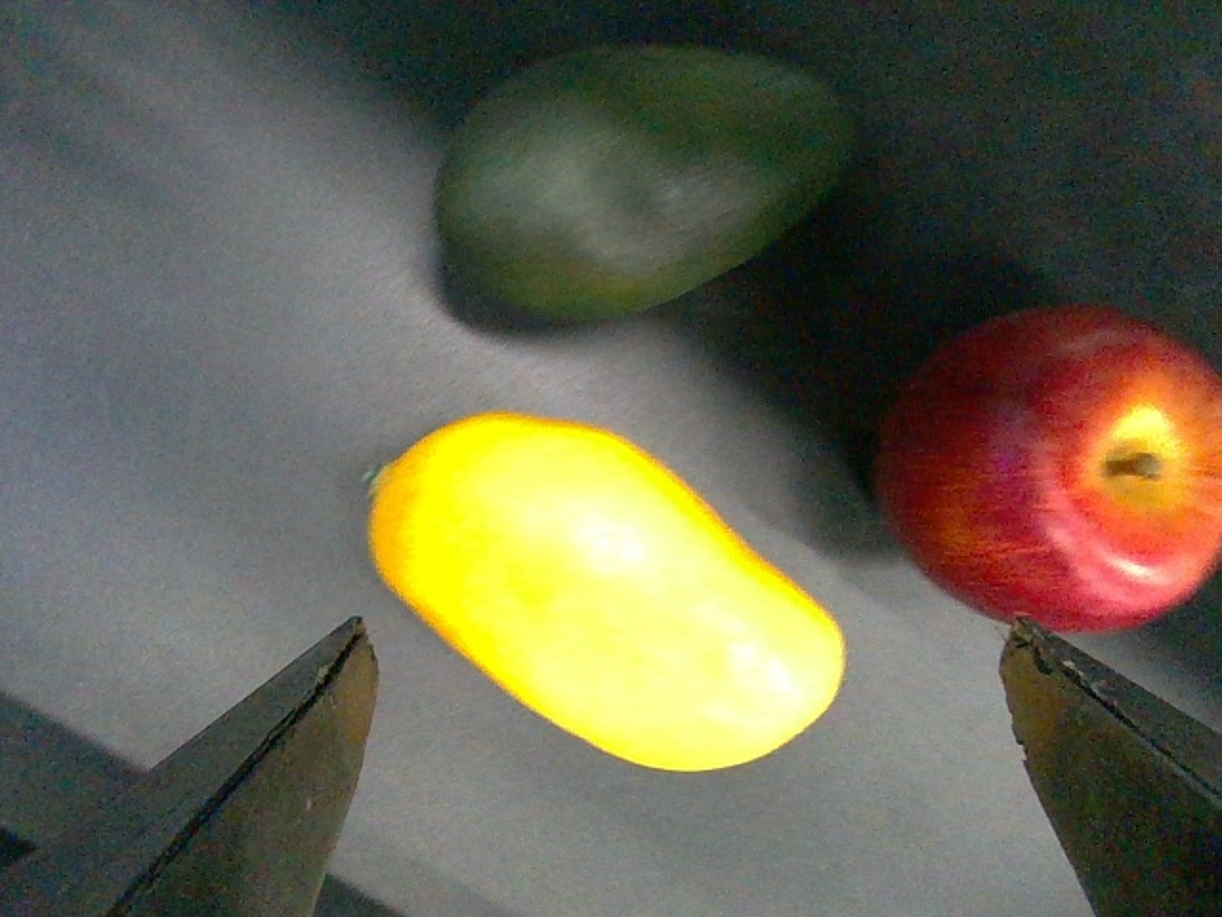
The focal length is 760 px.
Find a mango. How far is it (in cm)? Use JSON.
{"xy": [602, 583], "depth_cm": 16.0}
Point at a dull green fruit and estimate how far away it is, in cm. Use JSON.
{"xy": [640, 172], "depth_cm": 14.9}
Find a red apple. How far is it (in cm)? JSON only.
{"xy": [1060, 469], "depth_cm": 15.7}
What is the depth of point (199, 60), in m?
0.188
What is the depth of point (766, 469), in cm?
21.7
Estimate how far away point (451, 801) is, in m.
0.213
